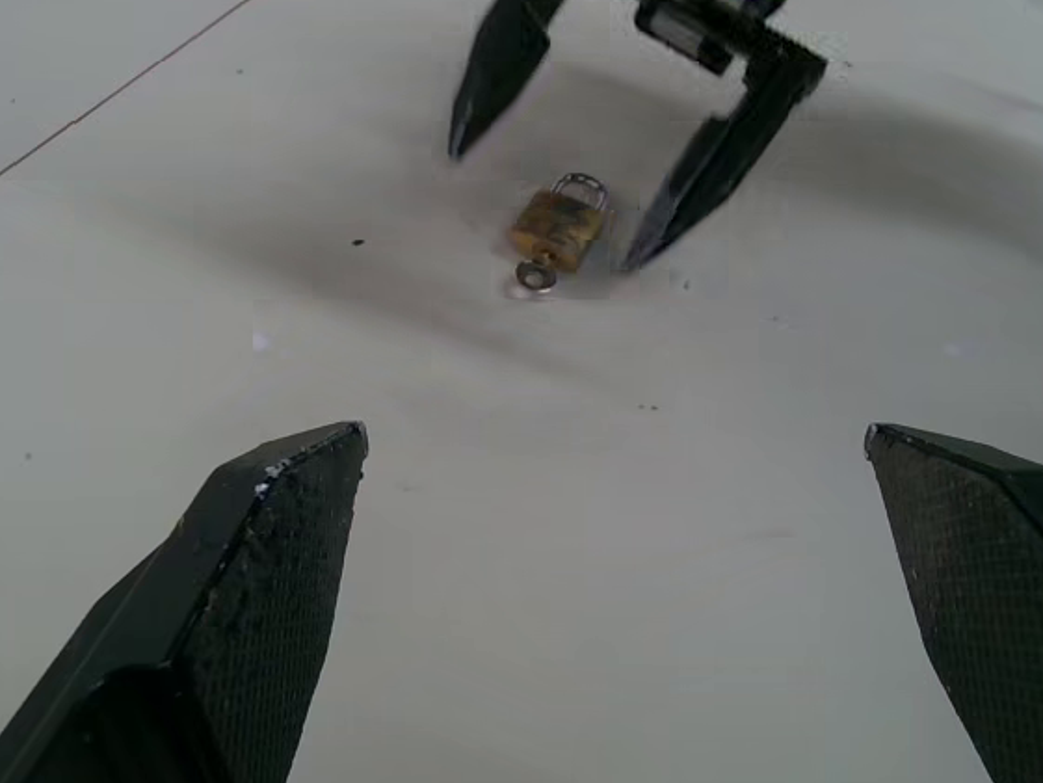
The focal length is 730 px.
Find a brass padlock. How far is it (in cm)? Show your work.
Position in the image: (560, 225)
Edges: (524, 208), (586, 250)
Size in the image = √((586 − 524)² + (250 − 208)²) = 75 px
Real size ≈ 2.4 cm
Distance from the camera = focal length × real size / size in the image = 730 × 2.4 / 75 = 23.4 cm
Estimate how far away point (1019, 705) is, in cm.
6.9
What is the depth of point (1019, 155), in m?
0.306
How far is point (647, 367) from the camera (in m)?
0.209
